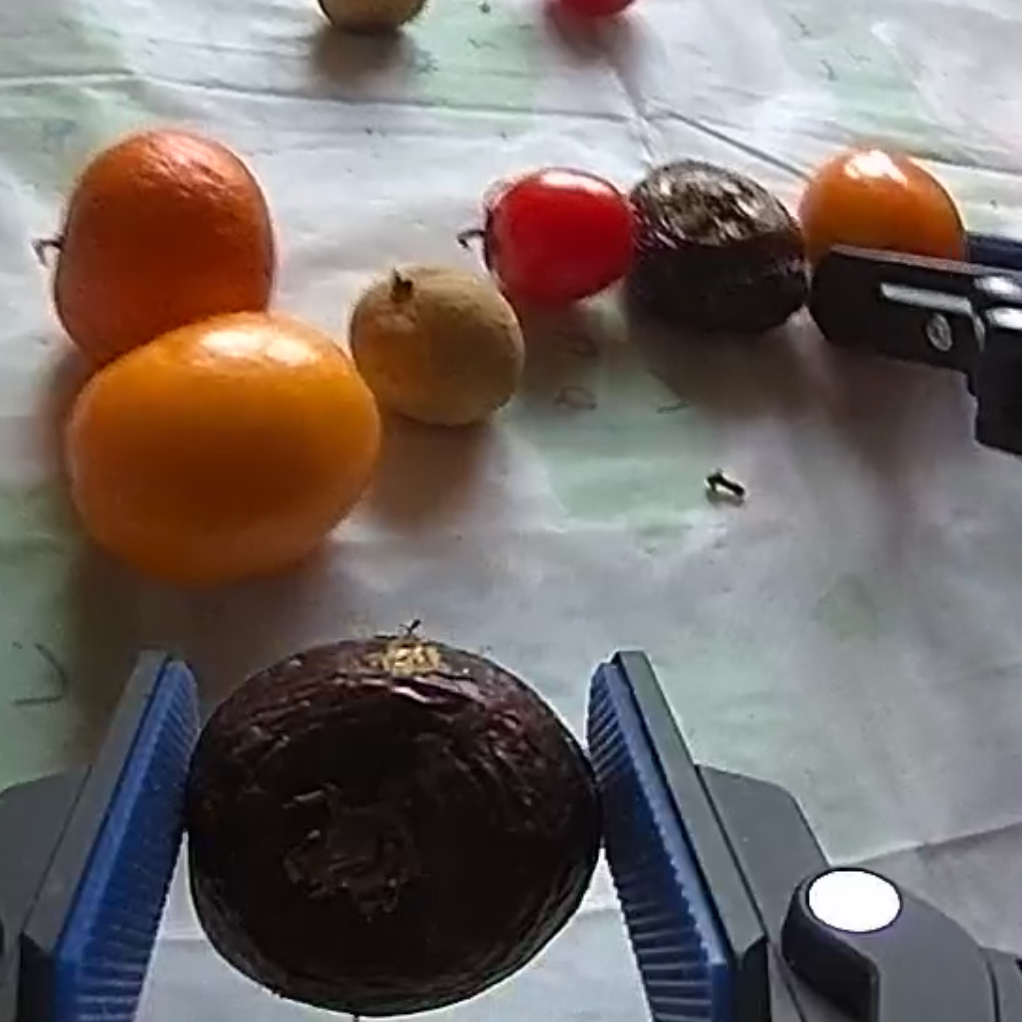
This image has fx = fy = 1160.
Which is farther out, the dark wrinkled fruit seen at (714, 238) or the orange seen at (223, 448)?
the dark wrinkled fruit

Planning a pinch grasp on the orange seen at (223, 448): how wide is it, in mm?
43 millimetres

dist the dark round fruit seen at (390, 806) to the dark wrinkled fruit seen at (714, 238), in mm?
142 millimetres

